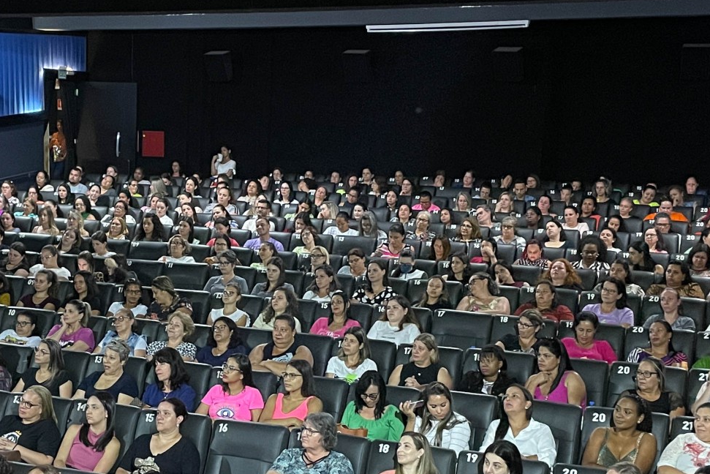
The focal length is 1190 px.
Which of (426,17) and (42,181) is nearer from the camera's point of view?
(426,17)

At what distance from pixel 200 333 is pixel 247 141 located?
12.7m

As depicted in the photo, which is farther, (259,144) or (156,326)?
(259,144)

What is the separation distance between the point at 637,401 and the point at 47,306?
465 centimetres

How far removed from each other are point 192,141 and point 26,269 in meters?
10.3

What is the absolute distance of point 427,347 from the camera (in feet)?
23.6

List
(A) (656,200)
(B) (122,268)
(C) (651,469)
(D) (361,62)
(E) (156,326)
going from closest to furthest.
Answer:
(C) (651,469) → (E) (156,326) → (B) (122,268) → (A) (656,200) → (D) (361,62)

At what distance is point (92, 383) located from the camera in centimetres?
736

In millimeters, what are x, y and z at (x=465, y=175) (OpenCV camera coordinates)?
(1579, -883, 17762)

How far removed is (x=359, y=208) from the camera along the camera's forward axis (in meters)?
13.2

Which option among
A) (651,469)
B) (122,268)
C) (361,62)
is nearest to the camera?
(651,469)

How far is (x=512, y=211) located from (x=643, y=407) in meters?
8.26

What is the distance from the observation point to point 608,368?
7503mm

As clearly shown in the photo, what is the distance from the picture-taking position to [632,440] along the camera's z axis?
6118 mm

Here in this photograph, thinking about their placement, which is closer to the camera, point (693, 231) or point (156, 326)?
point (156, 326)

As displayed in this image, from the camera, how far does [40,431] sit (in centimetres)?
629

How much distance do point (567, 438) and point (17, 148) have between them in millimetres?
14495

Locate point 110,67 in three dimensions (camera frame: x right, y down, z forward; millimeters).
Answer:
(-4380, -3026, 21216)

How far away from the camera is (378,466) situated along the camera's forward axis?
5.87 m

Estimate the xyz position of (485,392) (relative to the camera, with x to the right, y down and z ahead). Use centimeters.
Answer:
(76, 92, 712)

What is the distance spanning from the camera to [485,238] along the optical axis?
39.2ft

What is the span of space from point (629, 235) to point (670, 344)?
5215mm

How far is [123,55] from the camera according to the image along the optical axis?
21.1 meters
